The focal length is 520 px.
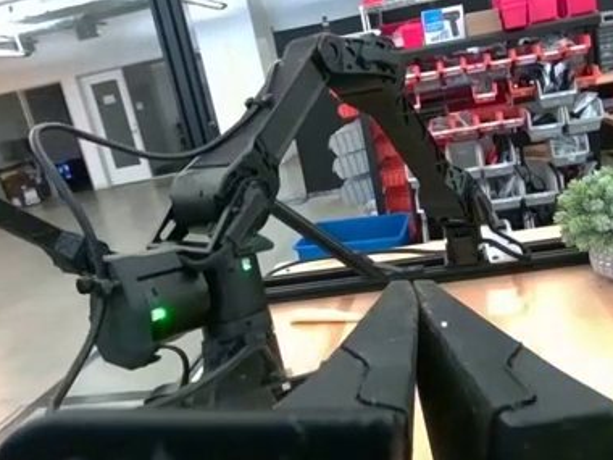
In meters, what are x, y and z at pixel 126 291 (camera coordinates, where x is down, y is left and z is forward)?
(0.040, 0.116, 0.355)

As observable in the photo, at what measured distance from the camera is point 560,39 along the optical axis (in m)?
2.047

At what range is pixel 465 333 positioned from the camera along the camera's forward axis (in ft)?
0.254

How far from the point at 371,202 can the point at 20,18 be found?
4.109 metres

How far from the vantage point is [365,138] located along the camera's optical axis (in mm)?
2742

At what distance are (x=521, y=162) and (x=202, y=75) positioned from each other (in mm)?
1817

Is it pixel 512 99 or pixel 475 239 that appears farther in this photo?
pixel 512 99

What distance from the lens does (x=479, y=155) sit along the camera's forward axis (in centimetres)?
226.6

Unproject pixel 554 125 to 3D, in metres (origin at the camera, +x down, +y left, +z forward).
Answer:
(-0.442, -1.046, 2.089)

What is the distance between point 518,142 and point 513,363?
2378 millimetres

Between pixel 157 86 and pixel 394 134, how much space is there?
5075 millimetres

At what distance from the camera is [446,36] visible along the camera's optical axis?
218.6 centimetres

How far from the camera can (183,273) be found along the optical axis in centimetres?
38.6

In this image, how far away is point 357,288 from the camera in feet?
2.637

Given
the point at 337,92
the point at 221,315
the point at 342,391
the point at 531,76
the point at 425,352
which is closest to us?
the point at 342,391

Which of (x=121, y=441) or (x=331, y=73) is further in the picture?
(x=331, y=73)

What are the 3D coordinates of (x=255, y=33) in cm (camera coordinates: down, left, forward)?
(-190.7, 48.2, 505.0)

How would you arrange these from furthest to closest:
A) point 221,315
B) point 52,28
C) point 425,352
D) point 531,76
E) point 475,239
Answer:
point 52,28 → point 531,76 → point 475,239 → point 221,315 → point 425,352

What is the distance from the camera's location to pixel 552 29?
6.633 ft

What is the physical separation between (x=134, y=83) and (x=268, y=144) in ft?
17.418

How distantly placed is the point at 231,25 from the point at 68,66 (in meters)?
1.665

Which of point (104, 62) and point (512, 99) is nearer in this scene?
point (512, 99)

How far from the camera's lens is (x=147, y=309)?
0.357 m
